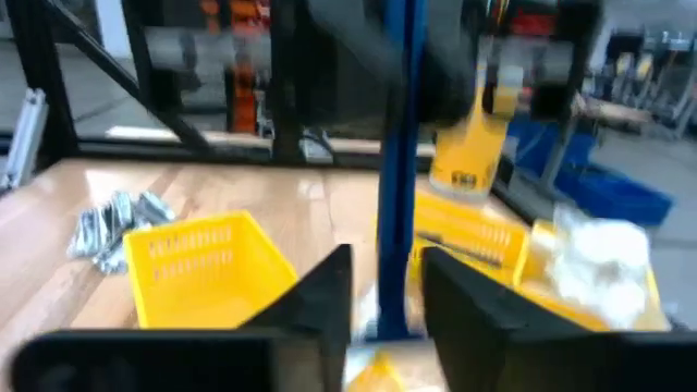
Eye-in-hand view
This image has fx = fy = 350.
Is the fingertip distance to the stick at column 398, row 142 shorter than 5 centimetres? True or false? true
